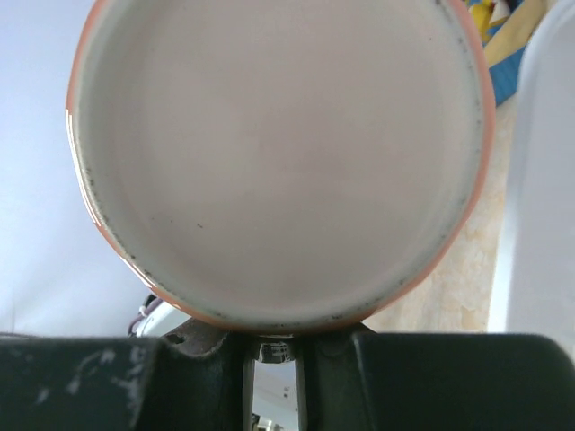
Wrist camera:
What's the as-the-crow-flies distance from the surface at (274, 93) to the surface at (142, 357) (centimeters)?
5.5 centimeters
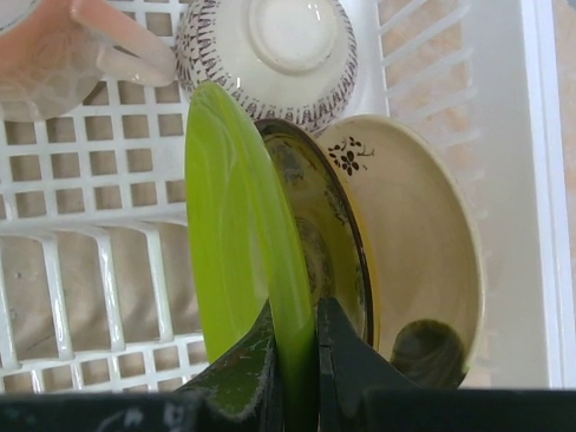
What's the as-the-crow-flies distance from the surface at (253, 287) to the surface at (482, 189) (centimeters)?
12.4 centimeters
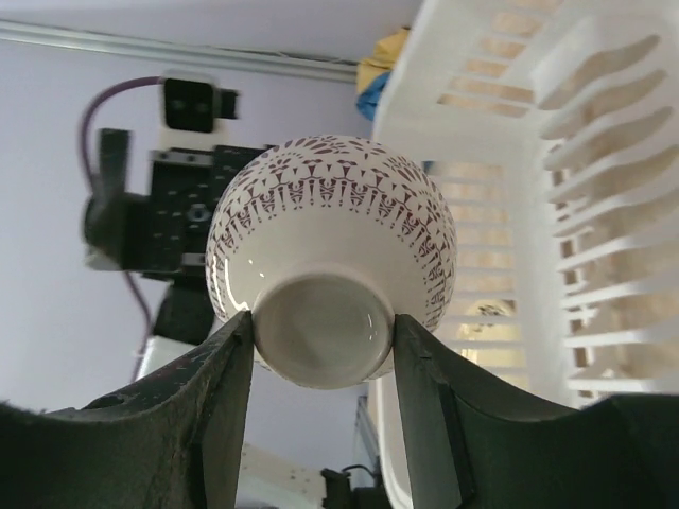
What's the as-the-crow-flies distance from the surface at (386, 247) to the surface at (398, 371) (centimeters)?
4.3 centimeters
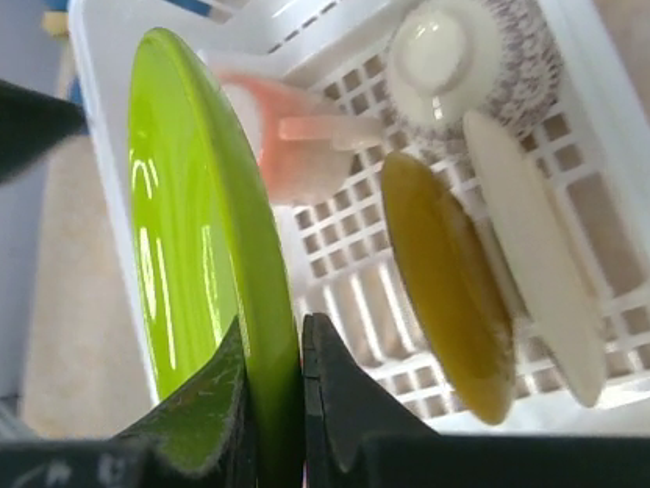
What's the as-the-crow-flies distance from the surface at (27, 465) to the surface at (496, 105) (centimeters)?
34.8 centimeters
